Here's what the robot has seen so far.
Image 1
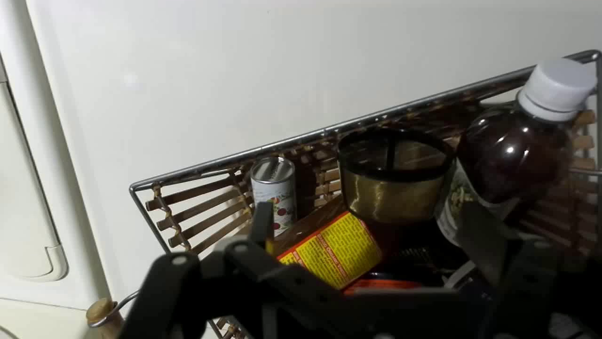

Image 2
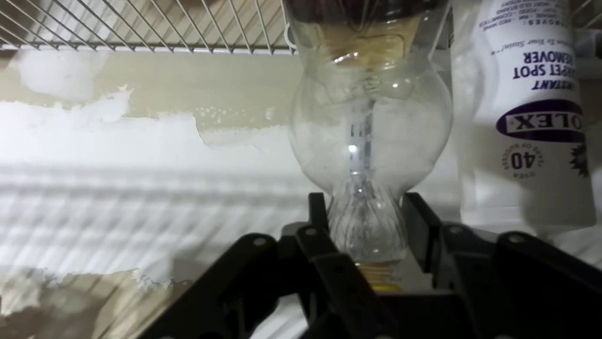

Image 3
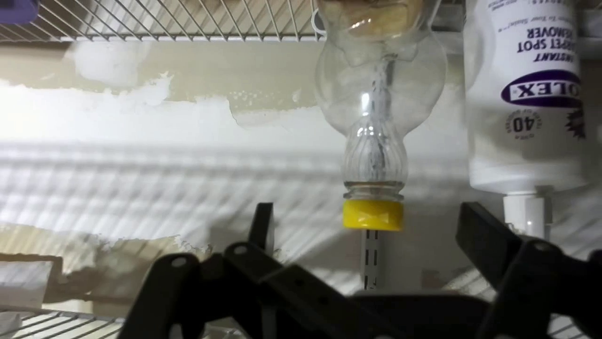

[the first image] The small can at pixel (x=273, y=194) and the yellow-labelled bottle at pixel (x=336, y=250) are 7 cm apart.
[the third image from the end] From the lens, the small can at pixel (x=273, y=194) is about 29 cm away.
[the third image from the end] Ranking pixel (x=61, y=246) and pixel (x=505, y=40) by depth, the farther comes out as pixel (x=61, y=246).
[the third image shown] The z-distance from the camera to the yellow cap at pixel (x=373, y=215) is 21 cm.
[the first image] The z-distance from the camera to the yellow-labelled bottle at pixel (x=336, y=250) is 28 cm.
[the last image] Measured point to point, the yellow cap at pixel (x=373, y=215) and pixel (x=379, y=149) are 4 cm apart.
